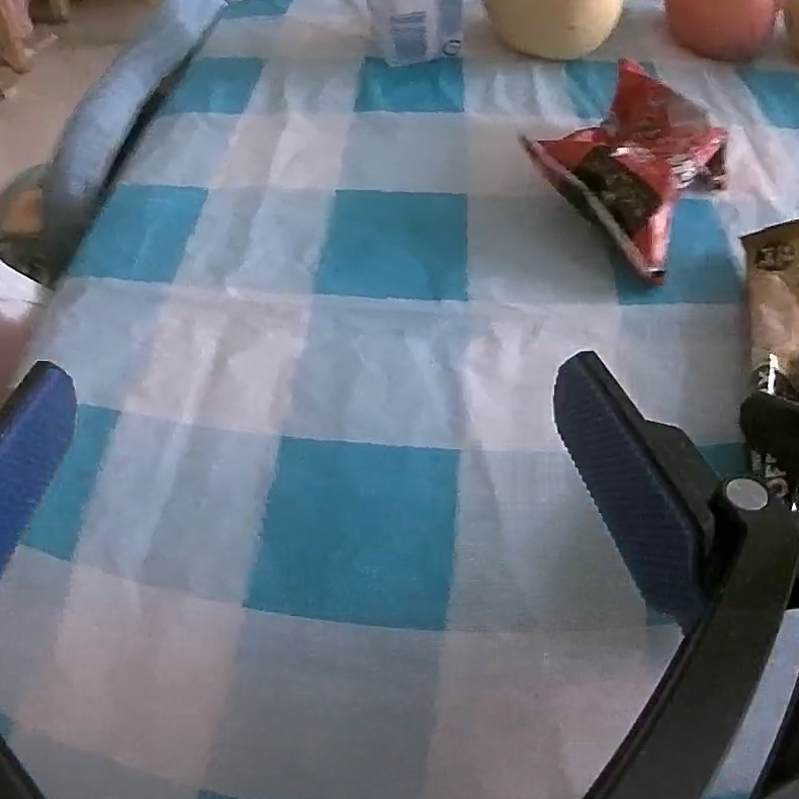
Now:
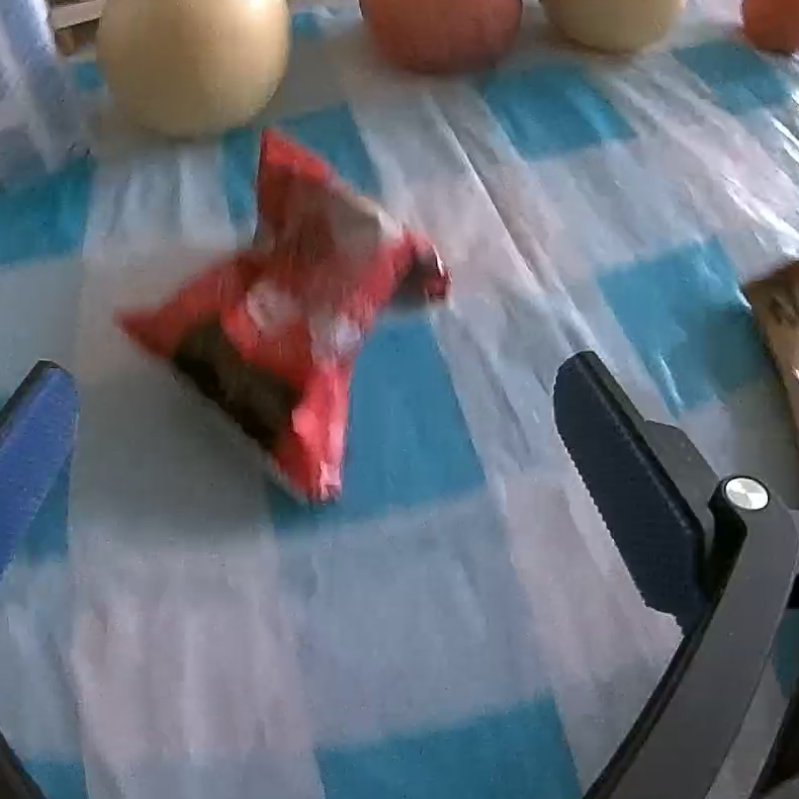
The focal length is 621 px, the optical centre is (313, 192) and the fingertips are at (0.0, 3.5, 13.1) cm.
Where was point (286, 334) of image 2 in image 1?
[653, 164]
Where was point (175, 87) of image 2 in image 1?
[544, 17]
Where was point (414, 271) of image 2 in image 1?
[710, 163]
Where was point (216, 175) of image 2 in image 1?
[563, 86]
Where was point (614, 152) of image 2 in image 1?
out of view
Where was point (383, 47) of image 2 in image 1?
[675, 30]
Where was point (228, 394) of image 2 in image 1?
[607, 197]
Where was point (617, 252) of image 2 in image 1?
out of view
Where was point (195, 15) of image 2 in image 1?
out of view
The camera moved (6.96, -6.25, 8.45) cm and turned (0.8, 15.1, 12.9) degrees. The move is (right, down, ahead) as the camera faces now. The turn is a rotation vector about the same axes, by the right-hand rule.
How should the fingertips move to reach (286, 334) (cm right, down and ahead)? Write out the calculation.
In image 1: (653, 164)
Lens distortion: too large to triangulate
Depth ≈ 14.4 cm
Right of the camera = (x − centre x) × depth / focal length = (286 − 313) × 14.4 / 621 = -0.6 cm
Down from the camera = (y − centre y) × depth / focal length = (334 − 192) × 14.4 / 621 = 3.3 cm
Offset = (right, down, depth) − fingertips = (-0.6, 3.3, 14.4) − (0.0, 3.5, 13.1) = (-0.6, -0.2, 1.3) cm
Would the fingertips close on that exact spot? maybe
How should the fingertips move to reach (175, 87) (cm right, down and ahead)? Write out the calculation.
In image 1: (544, 17)
Lens distortion: too large to triangulate
Depth ≈ 22.6 cm
Right of the camera ≈ -5.2 cm
Down from the camera ≈ -3.9 cm
Offset = (right, down, depth) − fingertips = (-5.2, -3.9, 22.6) − (0.0, 3.5, 13.1) = (-5.2, -7.4, 9.5) cm
Would the fingertips close on that exact spot? no
